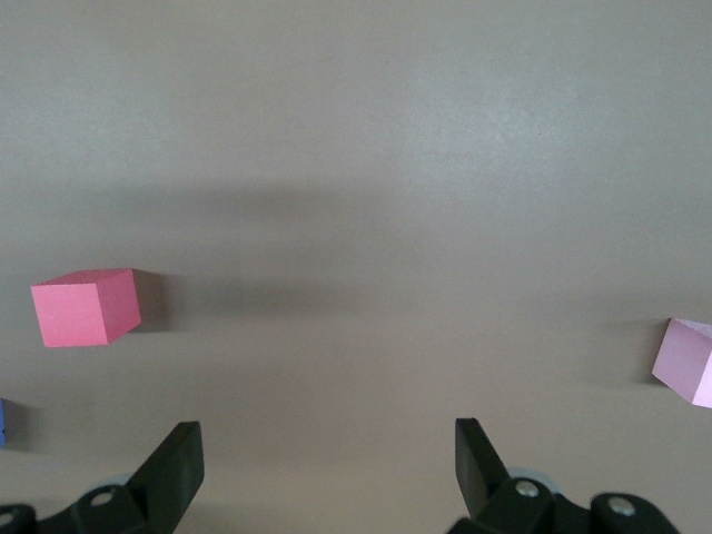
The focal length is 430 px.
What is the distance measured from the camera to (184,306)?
440 millimetres

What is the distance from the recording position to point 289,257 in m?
0.423

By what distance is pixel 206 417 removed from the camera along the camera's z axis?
0.469m

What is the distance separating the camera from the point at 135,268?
432 mm

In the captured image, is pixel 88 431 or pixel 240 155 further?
pixel 88 431

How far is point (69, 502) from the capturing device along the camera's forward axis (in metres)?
0.505

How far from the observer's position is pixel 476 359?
44.0 centimetres

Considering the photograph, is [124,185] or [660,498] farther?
[660,498]

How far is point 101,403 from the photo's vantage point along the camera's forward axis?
47.1cm

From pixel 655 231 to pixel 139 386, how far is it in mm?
547

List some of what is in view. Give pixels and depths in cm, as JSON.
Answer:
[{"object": "red block", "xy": [88, 307], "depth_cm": 38.1}, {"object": "pink block", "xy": [688, 362], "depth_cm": 39.1}]

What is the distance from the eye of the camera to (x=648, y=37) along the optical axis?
1.195 ft

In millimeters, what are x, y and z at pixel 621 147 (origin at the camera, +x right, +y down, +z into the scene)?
(238, -110, 386)

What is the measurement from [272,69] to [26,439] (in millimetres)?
492

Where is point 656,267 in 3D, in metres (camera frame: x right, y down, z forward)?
(0.287, -0.001, 0.411)

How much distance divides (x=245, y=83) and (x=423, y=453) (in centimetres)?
41.5

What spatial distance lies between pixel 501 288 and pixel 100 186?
0.402m
